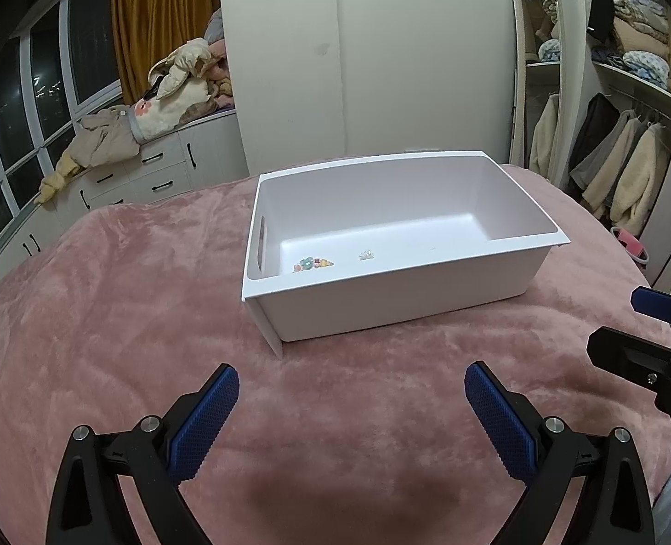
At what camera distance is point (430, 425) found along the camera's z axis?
194mm

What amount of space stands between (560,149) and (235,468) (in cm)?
197.6

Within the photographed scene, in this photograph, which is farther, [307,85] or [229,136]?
[229,136]

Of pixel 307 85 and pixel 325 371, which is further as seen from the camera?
pixel 307 85

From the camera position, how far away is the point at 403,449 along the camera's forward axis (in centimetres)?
18.3

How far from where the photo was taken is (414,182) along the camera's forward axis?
329 millimetres

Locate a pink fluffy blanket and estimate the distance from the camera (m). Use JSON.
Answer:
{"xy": [116, 319], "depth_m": 0.267}

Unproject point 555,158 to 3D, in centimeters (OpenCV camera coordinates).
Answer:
(135.7, -73.8, 125.6)

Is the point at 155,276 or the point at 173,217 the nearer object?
the point at 155,276

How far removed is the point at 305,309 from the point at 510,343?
0.195 meters

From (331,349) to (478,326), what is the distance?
14.6cm

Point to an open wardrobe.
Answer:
(622, 153)

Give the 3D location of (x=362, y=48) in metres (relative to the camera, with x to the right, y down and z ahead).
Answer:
(0.086, -0.833, 0.800)

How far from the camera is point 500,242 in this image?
0.198 meters

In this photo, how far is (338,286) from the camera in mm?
209

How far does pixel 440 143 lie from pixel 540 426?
1.325 metres

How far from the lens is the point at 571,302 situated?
24.7 centimetres

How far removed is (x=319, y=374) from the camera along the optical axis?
9.39 inches

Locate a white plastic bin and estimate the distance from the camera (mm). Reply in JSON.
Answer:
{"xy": [392, 300], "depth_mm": 236}

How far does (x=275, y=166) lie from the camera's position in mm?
1014
